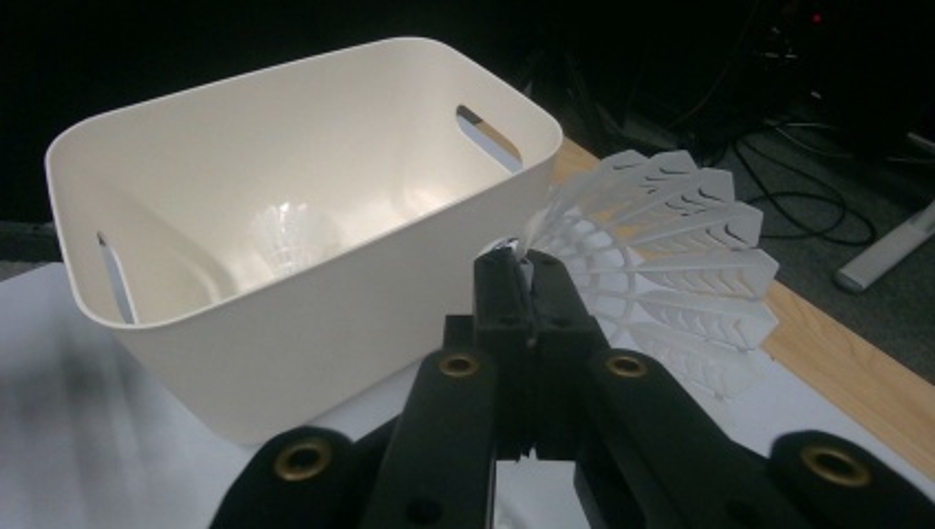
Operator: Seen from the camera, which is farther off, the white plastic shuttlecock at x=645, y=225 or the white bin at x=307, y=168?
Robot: white bin
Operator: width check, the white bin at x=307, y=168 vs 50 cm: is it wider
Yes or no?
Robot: No.
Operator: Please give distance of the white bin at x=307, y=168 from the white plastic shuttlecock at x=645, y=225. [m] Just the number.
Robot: 0.302
